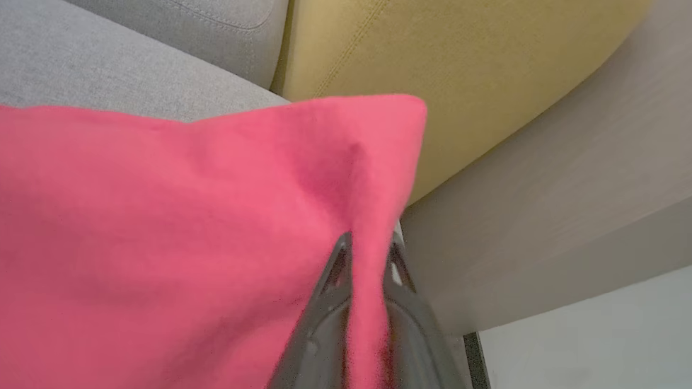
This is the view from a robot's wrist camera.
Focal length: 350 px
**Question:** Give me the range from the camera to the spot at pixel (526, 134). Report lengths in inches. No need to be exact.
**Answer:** 20 inches

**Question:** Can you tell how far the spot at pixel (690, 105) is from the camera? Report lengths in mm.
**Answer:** 340 millimeters

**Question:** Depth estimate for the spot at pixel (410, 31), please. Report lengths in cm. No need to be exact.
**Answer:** 37 centimeters

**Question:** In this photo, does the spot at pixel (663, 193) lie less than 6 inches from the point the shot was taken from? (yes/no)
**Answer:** no

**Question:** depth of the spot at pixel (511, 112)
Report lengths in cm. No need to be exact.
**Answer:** 46 centimeters

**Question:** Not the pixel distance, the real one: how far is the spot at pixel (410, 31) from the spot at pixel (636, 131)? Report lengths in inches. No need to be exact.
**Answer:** 11 inches

